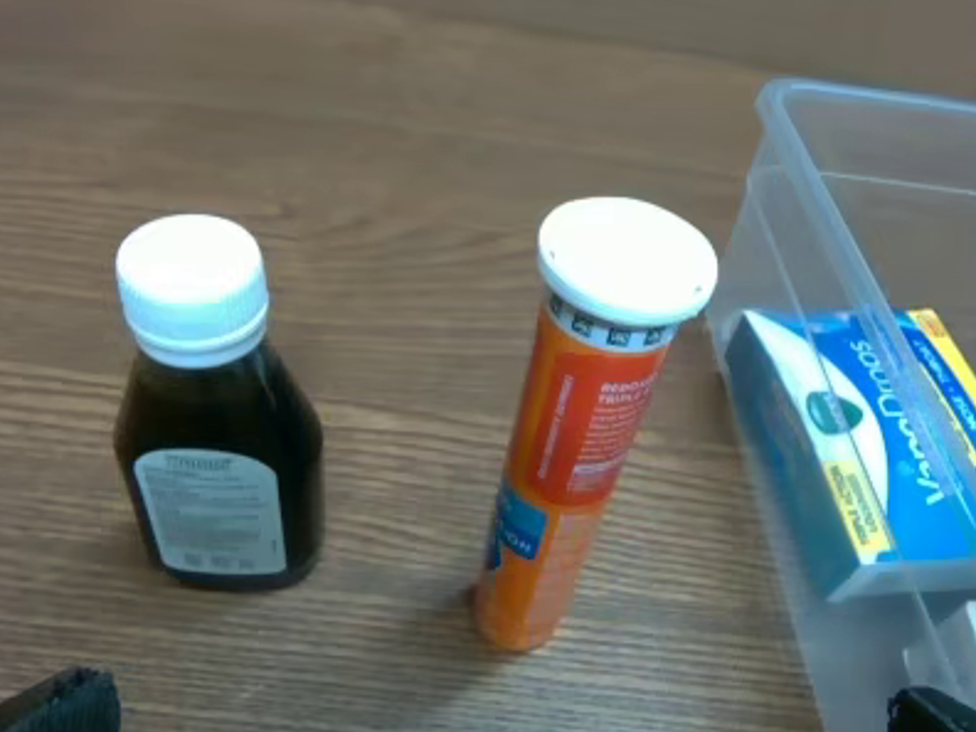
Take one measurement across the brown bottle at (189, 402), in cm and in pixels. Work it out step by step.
Real size ≈ 4.2 cm
Endpoints: (124, 402), (306, 402)
Size in pixels = 306 − 124 = 182 px
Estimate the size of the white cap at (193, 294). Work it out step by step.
Real size ≈ 3.4 cm
Endpoints: (181, 214), (204, 365)
Size in pixels = √((204 − 181)² + (365 − 214)²) = 153 px
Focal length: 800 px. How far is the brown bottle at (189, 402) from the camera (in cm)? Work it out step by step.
Distance = focal length × real size / size in pixels = 800 × 4.2 / 182 = 18.5 cm
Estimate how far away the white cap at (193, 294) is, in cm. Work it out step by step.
Distance = focal length × real size / size in pixels = 800 × 3.4 / 153 = 17.8 cm
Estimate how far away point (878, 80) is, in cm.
57.1
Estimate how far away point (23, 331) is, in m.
0.296
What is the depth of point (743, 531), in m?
0.281
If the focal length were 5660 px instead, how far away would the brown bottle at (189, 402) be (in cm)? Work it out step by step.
Distance = focal length × real size / size in pixels = 5660 × 4.2 / 182 = 130.6 cm
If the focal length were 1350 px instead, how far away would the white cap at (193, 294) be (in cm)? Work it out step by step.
Distance = focal length × real size / size in pixels = 1350 × 3.4 / 153 = 30.0 cm
